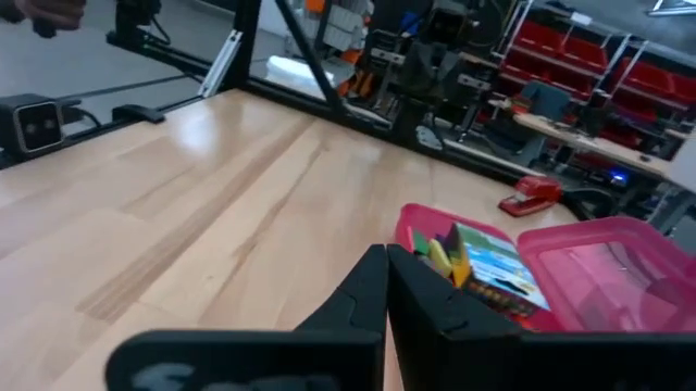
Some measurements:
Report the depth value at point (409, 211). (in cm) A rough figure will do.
Point (409, 211) sits about 41 cm away.
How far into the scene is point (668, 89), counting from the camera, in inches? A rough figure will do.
140 in, roughly.
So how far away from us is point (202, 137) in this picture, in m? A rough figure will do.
Roughly 0.49 m.
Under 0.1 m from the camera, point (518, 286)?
No
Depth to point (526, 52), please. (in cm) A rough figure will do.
Estimated at 380 cm.
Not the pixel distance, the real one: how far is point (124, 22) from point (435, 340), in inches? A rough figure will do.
It's about 35 in.
